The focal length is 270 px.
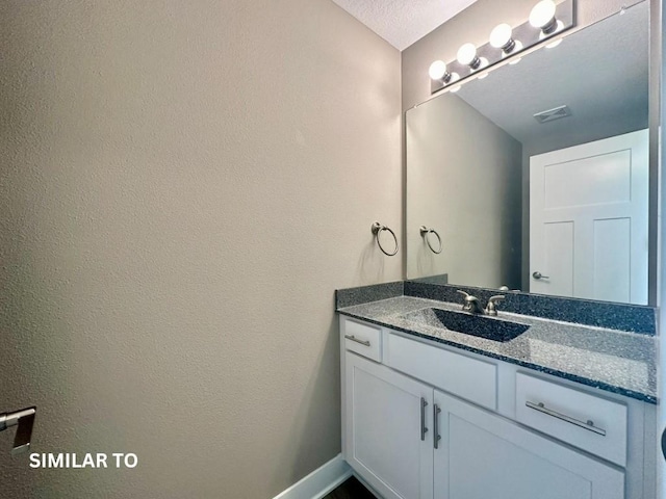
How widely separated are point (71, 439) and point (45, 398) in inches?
5.8

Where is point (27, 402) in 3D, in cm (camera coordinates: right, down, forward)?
(-83, 42, 72)

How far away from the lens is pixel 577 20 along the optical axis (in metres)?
1.09

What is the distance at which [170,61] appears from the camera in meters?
0.91

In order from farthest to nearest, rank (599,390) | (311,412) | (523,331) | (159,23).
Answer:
1. (311,412)
2. (523,331)
3. (159,23)
4. (599,390)

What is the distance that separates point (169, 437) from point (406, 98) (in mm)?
2076

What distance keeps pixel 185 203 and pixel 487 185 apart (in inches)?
57.2

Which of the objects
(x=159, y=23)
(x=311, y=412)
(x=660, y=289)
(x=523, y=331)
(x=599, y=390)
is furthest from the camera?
(x=311, y=412)

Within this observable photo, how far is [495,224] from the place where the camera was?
1.38 metres

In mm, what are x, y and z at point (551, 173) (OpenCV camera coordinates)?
(986, -346, 1201)

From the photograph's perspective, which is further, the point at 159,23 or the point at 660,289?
the point at 159,23

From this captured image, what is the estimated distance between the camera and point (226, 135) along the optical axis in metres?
1.04

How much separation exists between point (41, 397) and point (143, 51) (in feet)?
3.55

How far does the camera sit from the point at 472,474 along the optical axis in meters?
0.89

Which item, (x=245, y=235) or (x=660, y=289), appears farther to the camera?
(x=245, y=235)

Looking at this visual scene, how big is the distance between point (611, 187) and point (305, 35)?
145cm

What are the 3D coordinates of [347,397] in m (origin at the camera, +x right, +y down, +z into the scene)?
(0.07, 0.76, 1.37)

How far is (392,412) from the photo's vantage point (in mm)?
1138

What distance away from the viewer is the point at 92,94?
788 millimetres

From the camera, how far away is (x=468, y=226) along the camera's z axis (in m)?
1.52

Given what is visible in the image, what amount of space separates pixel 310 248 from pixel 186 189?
0.57 m

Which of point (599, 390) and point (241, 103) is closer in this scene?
point (599, 390)

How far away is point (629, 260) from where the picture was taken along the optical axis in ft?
3.28
